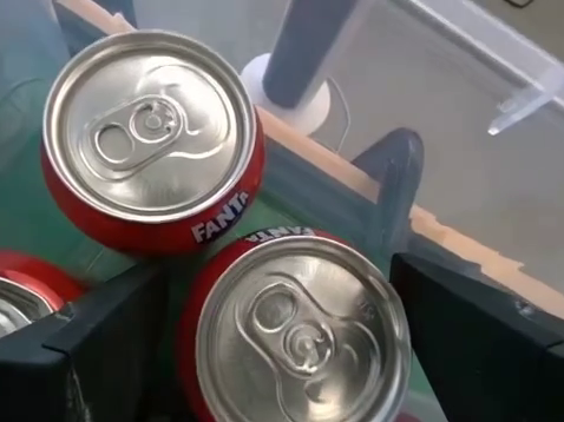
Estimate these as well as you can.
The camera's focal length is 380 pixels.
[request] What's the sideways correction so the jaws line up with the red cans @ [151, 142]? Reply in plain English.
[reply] To line the gripper up with the red cans @ [151, 142], it needs to move 3.5 cm left.
